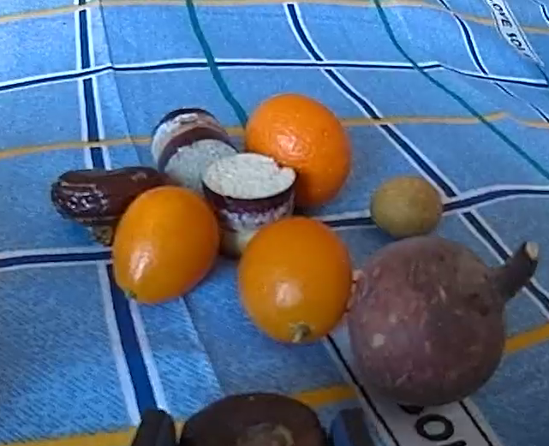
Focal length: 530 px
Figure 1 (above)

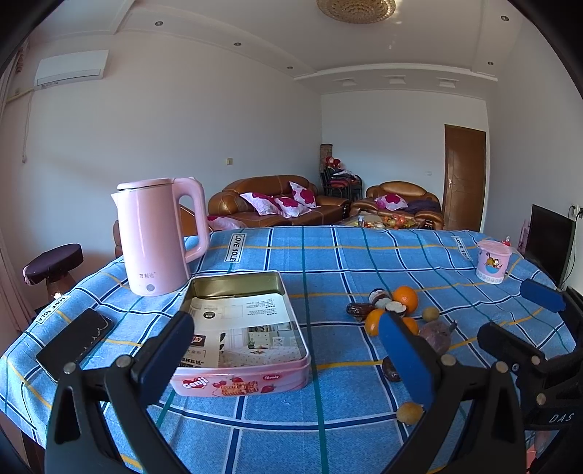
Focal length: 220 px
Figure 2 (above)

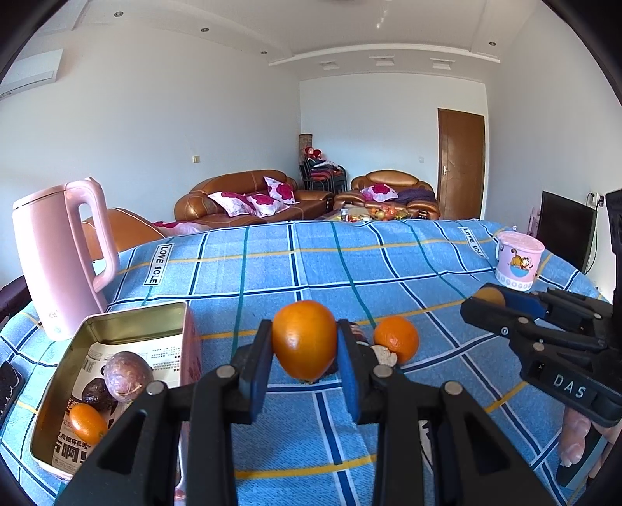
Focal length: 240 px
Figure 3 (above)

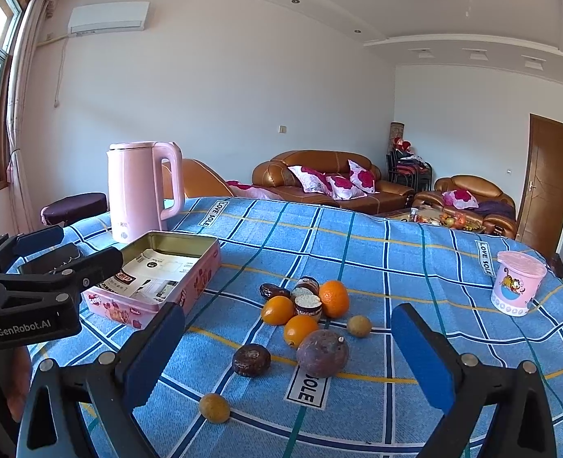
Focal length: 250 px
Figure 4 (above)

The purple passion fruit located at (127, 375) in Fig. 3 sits 0.14 m from the camera.
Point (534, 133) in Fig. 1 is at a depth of 0.32 m.
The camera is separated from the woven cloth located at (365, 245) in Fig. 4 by 0.46 m.
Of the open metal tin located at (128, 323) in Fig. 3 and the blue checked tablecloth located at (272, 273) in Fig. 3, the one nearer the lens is the open metal tin.
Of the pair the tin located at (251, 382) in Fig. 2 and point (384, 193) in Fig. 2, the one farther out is point (384, 193) in Fig. 2.
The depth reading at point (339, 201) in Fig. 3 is 3.32 m.
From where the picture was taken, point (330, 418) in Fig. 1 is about 0.14 m away.
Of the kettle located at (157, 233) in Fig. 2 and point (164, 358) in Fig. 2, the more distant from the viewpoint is the kettle located at (157, 233) in Fig. 2.
